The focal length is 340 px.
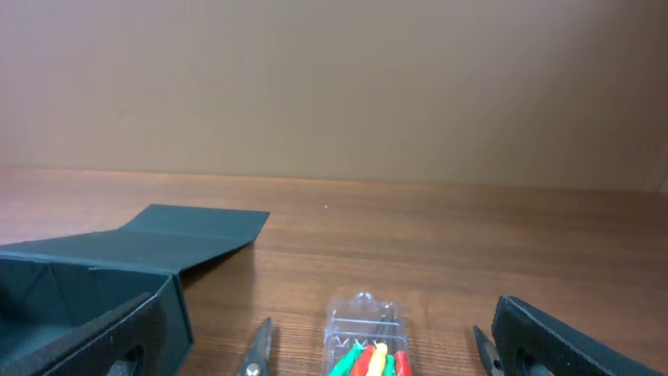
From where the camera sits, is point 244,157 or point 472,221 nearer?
point 472,221

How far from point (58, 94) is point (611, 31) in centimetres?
94.0

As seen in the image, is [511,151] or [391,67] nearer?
[391,67]

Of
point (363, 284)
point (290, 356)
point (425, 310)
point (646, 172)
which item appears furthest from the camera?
point (646, 172)

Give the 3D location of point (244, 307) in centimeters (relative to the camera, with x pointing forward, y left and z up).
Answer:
(35.2, 9.0, -12.6)

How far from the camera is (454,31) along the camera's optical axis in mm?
522

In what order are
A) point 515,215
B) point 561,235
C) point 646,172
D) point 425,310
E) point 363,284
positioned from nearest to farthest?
point 425,310 → point 363,284 → point 561,235 → point 515,215 → point 646,172

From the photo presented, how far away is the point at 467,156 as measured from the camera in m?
0.61

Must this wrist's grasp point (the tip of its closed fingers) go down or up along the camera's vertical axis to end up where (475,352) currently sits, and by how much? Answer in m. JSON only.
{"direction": "down", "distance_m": 0.115}

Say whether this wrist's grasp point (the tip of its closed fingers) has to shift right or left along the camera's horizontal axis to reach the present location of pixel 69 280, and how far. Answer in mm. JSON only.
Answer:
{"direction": "left", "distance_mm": 229}

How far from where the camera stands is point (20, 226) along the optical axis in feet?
1.63

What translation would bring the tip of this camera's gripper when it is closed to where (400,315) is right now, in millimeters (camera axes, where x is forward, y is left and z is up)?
(234, -68, -91)

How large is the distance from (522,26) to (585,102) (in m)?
0.17

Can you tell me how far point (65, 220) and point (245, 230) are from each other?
0.929 feet

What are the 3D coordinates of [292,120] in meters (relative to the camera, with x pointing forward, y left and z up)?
(0.609, 0.069, 0.119)

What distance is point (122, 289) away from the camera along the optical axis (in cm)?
28.7

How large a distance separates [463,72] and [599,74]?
0.688 feet

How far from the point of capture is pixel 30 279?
30.0 centimetres

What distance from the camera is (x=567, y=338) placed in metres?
0.07

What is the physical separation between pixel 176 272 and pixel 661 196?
770 millimetres

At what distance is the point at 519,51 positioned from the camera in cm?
52.6

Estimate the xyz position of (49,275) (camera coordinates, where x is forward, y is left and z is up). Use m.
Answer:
(0.294, 0.247, -0.078)

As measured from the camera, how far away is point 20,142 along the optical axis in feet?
2.24

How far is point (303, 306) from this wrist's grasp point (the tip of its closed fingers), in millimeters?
276

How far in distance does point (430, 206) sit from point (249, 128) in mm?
348

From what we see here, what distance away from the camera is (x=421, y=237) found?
47.2 centimetres

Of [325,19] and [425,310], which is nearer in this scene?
[425,310]
